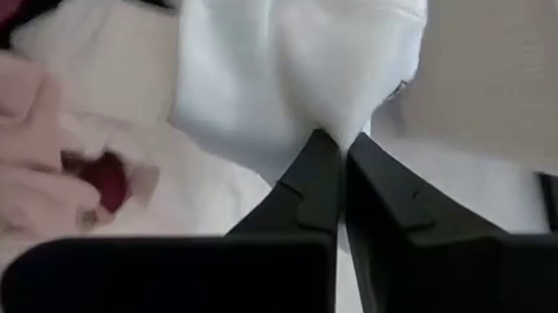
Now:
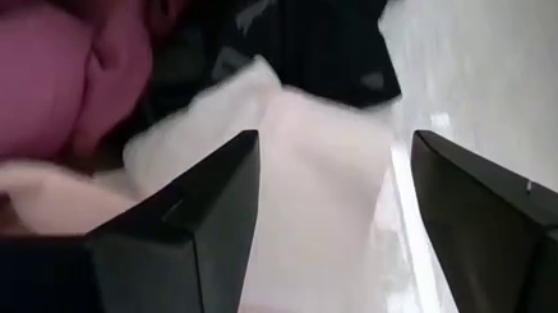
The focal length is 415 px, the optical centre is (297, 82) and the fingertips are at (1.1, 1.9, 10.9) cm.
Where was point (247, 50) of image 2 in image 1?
out of view
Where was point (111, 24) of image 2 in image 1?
out of view
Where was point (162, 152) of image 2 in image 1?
[43, 37]
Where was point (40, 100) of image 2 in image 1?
out of view
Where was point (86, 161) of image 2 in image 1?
out of view
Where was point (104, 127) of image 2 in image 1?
out of view
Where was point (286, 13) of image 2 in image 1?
out of view
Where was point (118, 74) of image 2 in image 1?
out of view
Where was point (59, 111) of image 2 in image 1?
out of view
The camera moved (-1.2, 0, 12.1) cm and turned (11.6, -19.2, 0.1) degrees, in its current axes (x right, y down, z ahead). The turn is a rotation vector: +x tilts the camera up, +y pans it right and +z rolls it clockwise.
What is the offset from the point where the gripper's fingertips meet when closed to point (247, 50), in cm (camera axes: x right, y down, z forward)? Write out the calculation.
Match in image 1: out of view, so can't triangulate
Depth by eye ≈ 17.7 cm
Right of the camera = (x − centre x) × depth / focal length = (247 − 297) × 17.7 / 415 = -2.1 cm
Down from the camera = (y − centre y) × depth / focal length = (50 − 82) × 17.7 / 415 = -1.4 cm
Offset = (right, down, depth) − fingertips = (-2.1, -1.4, 17.7) − (1.1, 1.9, 10.9) = (-3.2, -3.3, 6.8) cm
If I closed now, would that point be between the fingertips? no
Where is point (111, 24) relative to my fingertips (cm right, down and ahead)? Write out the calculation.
Match in image 1: out of view, so can't triangulate
Depth by eye ≈ 14.7 cm
Right of the camera = (x − centre x) × depth / focal length = (111 − 297) × 14.7 / 415 = -6.6 cm
Down from the camera = (y − centre y) × depth / focal length = (24 − 82) × 14.7 / 415 = -2.1 cm
Offset = (right, down, depth) − fingertips = (-6.6, -2.1, 14.7) − (1.1, 1.9, 10.9) = (-7.7, -4.0, 3.8) cm
If I closed now, would that point be between the fingertips? no
